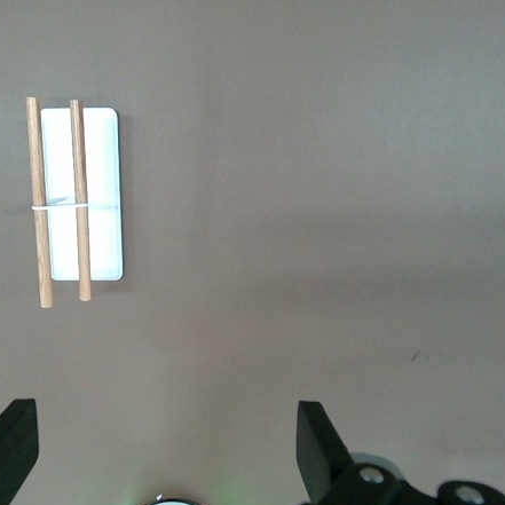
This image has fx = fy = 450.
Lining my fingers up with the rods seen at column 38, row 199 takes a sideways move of 0.18 m left.
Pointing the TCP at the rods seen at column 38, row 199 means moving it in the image up.
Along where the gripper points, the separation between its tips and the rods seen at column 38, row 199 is 0.37 m.
